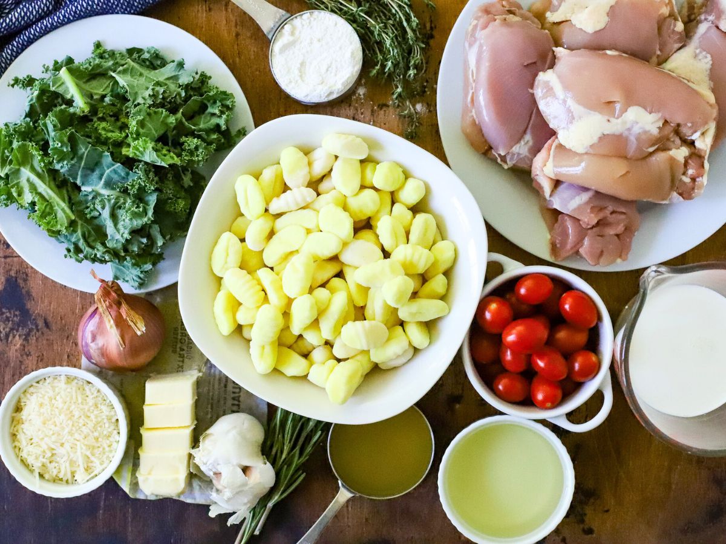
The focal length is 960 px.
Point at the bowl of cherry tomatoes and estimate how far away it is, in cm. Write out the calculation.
Position in the image: (540, 344)
Opposite edges: (497, 253), (579, 431)
Span in pixels = √((579 − 497)² + (431 − 253)²) = 196 px
True span ≈ 13.2 cm
Distance from the camera = focal length × true span ÷ span in pixels = 960 × 13.2 ÷ 196 = 64.7 cm
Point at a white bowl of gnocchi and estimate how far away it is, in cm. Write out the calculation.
Position in the image: (333, 269)
Opposite edges: (242, 141), (422, 395)
Span in pixels = √((422 − 242)² + (395 − 141)²) = 311 px
True span ≈ 20.5 cm
Distance from the camera = focal length × true span ÷ span in pixels = 960 × 20.5 ÷ 311 = 63.3 cm
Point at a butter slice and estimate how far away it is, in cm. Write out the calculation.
Position in the image: (172, 388)
Opposite edges: (146, 392), (196, 384)
Span in pixels = √((196 − 146)² + (392 − 384)²) = 51 px
True span ≈ 3.7 cm
Distance from the camera = focal length × true span ÷ span in pixels = 960 × 3.7 ÷ 51 = 69.6 cm
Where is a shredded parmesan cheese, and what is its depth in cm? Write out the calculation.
Position in the image: (65, 428)
Opposite edges: (28, 388), (101, 471)
Span in pixels = √((101 − 28)² + (471 − 388)²) = 111 px
True span ≈ 7.9 cm
Distance from the camera = focal length × true span ÷ span in pixels = 960 × 7.9 ÷ 111 = 68.3 cm
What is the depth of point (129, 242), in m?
0.669
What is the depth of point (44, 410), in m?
0.685
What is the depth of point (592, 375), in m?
0.640
